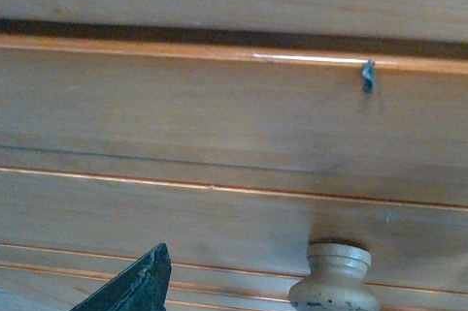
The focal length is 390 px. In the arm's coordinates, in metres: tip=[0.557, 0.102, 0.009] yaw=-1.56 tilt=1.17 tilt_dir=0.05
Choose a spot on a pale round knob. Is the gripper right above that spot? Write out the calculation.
Pale round knob: at (333, 290)
Where the gripper would land: (321, 253)
Error right in the picture ≈ 0.003 m
Error up in the picture ≈ -0.010 m
Picture right, in the arm's axes = (cos(yaw), sin(yaw)) = (cos(-1.56), sin(-1.56)) = (0.011, -1.000)
Picture up, in the arm's axes = (-sin(yaw), cos(yaw)) = (1.000, 0.011)
Move = error right × picture right + error up × picture up = 0.003 × (0.011, -1.000) + (-0.010) × (1.000, 0.011) = (-0.010, -0.003) m
Target = tip + move = (0.557, 0.102) + (-0.010, -0.003) = (0.547, 0.099) m
Length of the move = √((-0.010)² + (-0.003)²) = 0.010 m
Lined up (within 0.02 m)? 0.010 < 0.02, so yes
